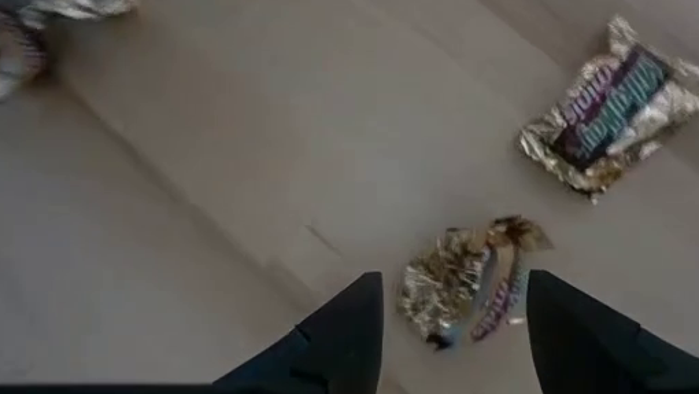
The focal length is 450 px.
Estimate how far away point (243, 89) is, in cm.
15.5
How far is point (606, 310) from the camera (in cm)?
7.9
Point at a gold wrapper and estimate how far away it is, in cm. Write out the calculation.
Position in the image: (640, 91)
Edges: (563, 181), (666, 56)
Size in pixels = sqrt((666 - 563)^2 + (181 - 56)^2) = 162 px
True size: about 4.7 cm
Depth = focal length * true size / size in pixels = 450 * 4.7 / 162 = 13.1 cm
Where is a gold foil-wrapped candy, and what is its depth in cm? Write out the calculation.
Position in the image: (463, 279)
Edges: (415, 328), (537, 225)
Size in pixels = sqrt((537 - 415)^2 + (328 - 225)^2) = 160 px
True size: about 4.9 cm
Depth = focal length * true size / size in pixels = 450 * 4.9 / 160 = 13.8 cm
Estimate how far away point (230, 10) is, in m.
0.156
